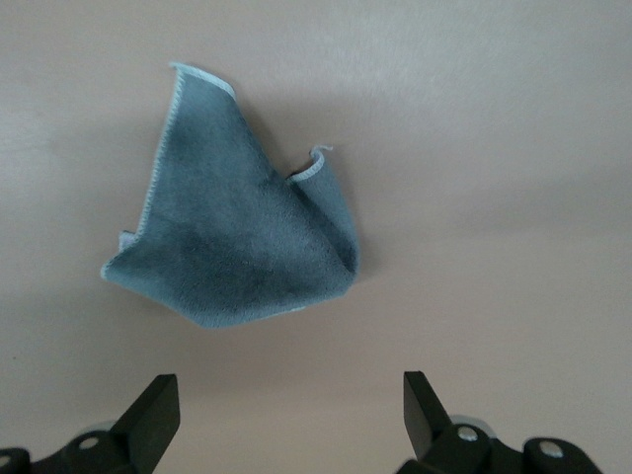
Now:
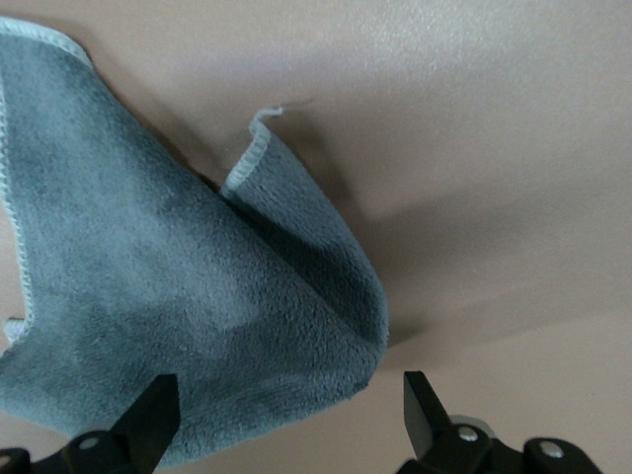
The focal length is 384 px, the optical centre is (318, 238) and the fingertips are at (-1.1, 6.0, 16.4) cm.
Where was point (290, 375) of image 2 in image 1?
[308, 281]
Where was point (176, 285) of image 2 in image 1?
[250, 226]
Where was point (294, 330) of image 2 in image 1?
[315, 262]
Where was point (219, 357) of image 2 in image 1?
[267, 269]
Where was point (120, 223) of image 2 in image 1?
[227, 186]
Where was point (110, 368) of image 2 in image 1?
[200, 267]
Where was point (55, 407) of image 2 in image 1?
[164, 283]
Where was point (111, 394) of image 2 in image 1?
[199, 280]
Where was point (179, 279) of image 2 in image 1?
[254, 223]
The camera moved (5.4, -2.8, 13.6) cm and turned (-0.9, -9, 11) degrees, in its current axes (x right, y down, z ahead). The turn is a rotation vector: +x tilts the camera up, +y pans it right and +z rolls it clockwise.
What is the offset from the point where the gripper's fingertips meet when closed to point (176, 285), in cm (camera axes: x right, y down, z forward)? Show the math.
Match in image 1: (250, 226)
Lens distortion: small
Corrected for the turn = (250, 226) rotated by (0.9, 9, -11) degrees = (309, 227)
Shift in x = 309 − 176 = 133 px
Pixels from centre = 309 − 318 = -9 px
Depth = (focal length × move right − pixels from centre × move ahead) / shift = (384 × 5.4 − (-9) × 13.6) / 133 = (2073.6 − (-122.4)) / 133 = 2196 / 133 = 16.5 cm
Right of the camera = (x − centre x) × depth / focal length = (176 − 318) × 16.5 / 384 = -6.1 cm
Down from the camera = (y − centre y) × depth / focal length = (285 − 238) × 16.5 / 384 = 2.0 cm
From the fingertips = (right, down, depth) − fingertips = (-6.1, 2.0, 16.5) − (-1.1, 6.0, 16.4) = (-5.0, -4.0, 0.1) cm
Between the fingers? no
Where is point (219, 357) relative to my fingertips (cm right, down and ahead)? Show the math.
Match in image 1: (267, 269)
Lens distortion: small
Corrected for the turn = (267, 269) rotated by (0.9, 9, -11) degrees = (333, 266)
Shift in x = 333 − 219 = 114 px
Pixels from centre = 333 − 318 = 15 px
Depth = (focal length × move right − pixels from centre × move ahead) / shift = (384 × 5.4 − 15 × 13.6) / 114 = (2073.6 − 204) / 114 = 1869.6 / 114 = 16.4 cm
Right of the camera = (x − centre x) × depth / focal length = (219 − 318) × 16.4 / 384 = -4.2 cm
Down from the camera = (y − centre y) × depth / focal length = (357 − 238) × 16.4 / 384 = 5.1 cm
From the fingertips = (right, down, depth) − fingertips = (-4.2, 5.1, 16.4) − (-1.1, 6.0, 16.4) = (-3.1, -0.9, 0.0) cm
Between the fingers? maybe
